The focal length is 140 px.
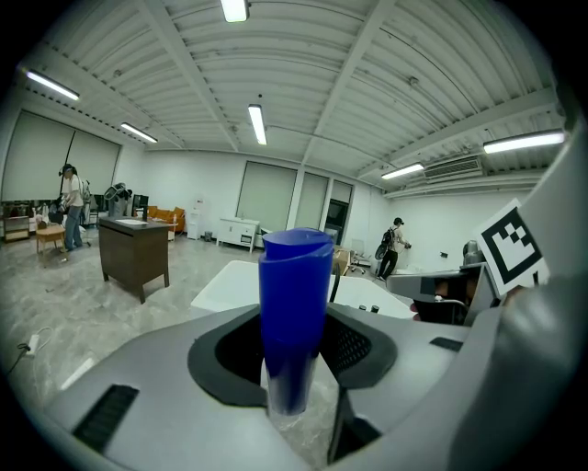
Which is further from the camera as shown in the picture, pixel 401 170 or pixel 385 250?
pixel 385 250

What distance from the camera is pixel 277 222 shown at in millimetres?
4020

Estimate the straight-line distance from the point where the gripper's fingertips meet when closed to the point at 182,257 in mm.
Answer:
2848

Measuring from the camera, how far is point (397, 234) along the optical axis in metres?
2.96

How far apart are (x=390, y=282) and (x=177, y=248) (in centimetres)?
336.7

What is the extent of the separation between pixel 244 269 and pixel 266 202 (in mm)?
3079

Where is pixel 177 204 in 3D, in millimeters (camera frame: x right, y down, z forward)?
(-3387, -1006, 3466)

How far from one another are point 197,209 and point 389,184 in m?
5.75

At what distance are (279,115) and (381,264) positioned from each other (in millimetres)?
4001

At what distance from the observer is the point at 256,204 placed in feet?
12.72

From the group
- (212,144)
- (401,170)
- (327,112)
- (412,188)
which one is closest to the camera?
(327,112)

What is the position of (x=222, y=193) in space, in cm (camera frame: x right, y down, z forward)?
(-189.5, -125.6, 361.1)

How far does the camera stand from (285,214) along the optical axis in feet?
13.16

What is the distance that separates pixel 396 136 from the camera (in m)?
1.71

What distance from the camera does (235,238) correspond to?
331.7 cm

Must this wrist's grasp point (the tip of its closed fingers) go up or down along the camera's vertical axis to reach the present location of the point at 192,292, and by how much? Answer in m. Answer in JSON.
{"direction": "down", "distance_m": 0.584}

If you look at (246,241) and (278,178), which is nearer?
(246,241)

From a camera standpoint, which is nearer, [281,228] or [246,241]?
[246,241]

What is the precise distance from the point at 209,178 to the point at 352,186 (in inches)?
171.92

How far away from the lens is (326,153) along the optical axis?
3.05 meters

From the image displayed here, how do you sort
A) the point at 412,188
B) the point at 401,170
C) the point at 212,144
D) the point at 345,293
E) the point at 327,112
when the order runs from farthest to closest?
the point at 212,144, the point at 412,188, the point at 401,170, the point at 327,112, the point at 345,293

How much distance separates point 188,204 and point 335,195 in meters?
4.47

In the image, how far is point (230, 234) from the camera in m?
3.28

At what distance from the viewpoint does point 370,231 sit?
13.300 feet

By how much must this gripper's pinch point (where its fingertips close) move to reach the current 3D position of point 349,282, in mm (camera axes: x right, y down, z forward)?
(620, 419, 1229)

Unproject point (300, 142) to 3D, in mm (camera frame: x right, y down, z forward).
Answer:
(262, -2196, 2793)

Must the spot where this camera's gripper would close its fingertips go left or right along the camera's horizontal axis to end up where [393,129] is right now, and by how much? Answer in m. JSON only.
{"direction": "right", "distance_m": 1.687}
